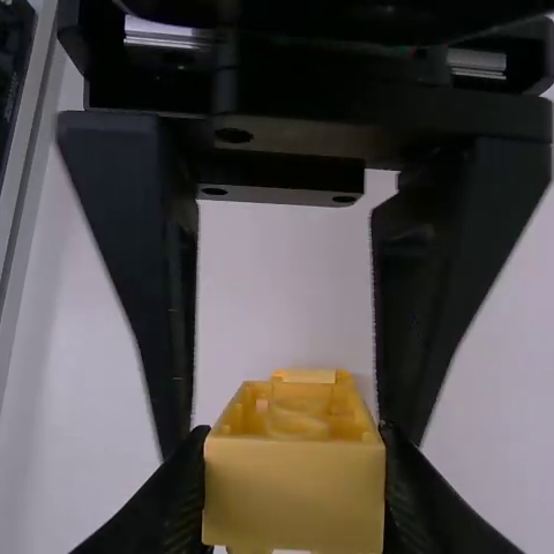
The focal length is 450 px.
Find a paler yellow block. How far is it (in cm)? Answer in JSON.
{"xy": [294, 450], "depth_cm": 7.8}
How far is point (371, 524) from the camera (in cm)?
7.7
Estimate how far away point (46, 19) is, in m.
0.402
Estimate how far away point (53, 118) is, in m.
0.397
